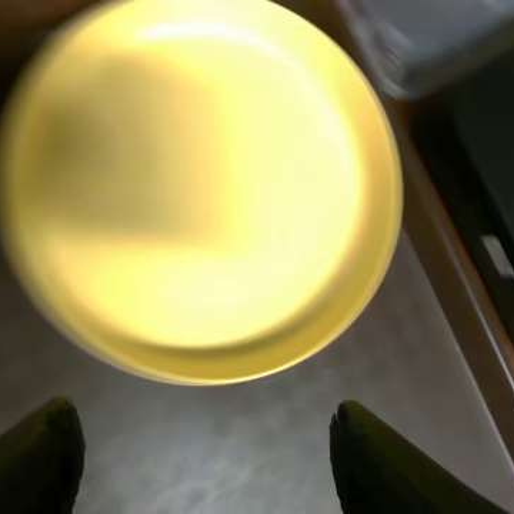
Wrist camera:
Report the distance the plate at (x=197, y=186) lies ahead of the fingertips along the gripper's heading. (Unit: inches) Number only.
6.0
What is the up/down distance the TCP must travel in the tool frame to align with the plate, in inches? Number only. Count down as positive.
-0.1
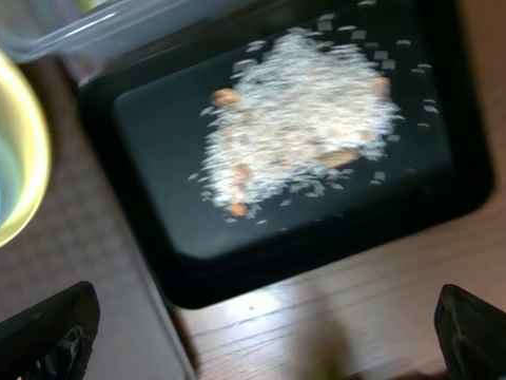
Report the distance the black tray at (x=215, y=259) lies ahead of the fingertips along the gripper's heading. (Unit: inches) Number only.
7.0
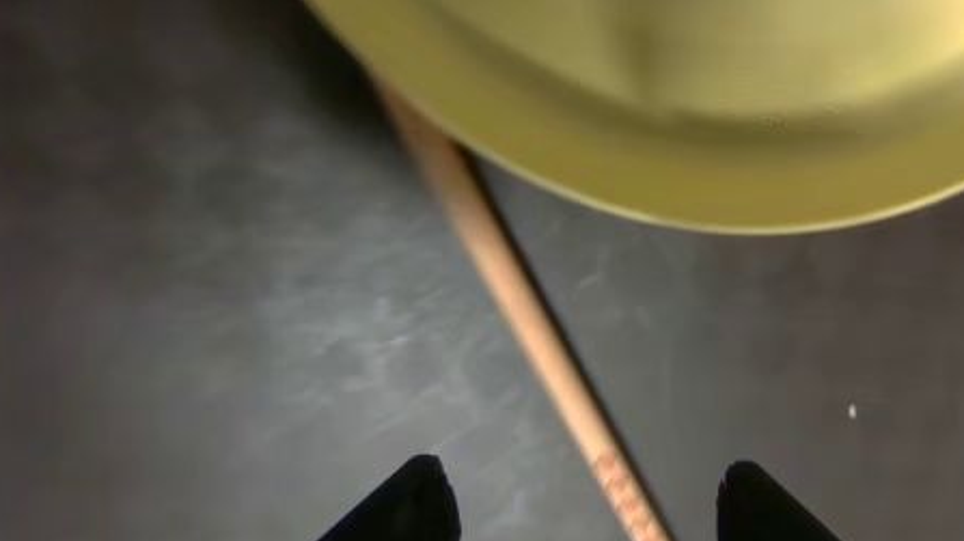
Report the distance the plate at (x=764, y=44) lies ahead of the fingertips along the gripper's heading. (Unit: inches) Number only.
2.7
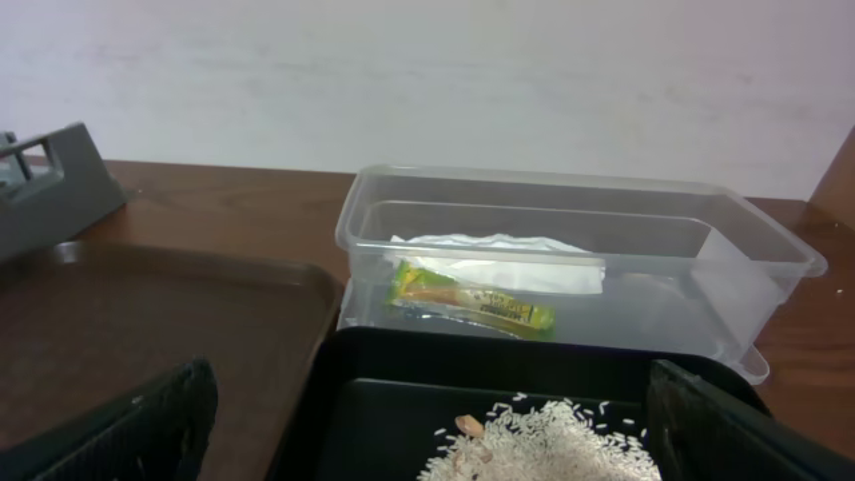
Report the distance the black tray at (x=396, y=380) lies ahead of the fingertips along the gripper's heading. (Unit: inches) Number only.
6.5
